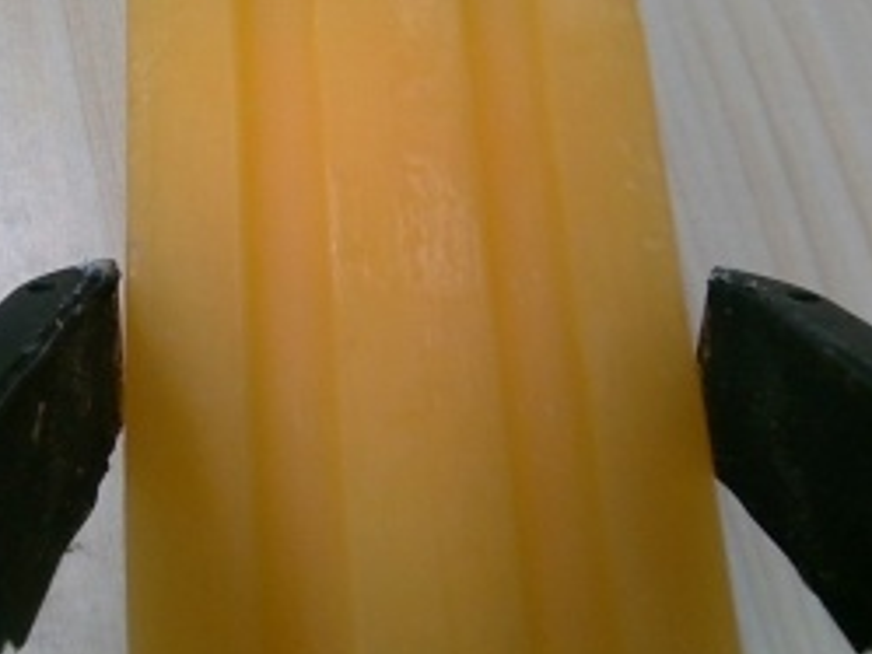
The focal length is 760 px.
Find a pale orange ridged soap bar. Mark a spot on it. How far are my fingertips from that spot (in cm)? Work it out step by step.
Where the fingertips would meet: at (391, 292), depth: about 11.2 cm
Pale orange ridged soap bar: at (421, 480), depth: about 8.1 cm
Forward = object depth - fingertip depth = 8.1 - 11.2 = -3.1 cm
Right of the fingertips: about 0.1 cm
Down from the fingertips: about 1.8 cm
Total distance = sqrt(forward^2 + right^2 + down^2) = sqrt((-3.1)^2 + 0.1^2 + 1.8^2) = 3.6 cm
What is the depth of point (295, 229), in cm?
8.9
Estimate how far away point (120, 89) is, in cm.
19.2
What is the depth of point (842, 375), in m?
0.07
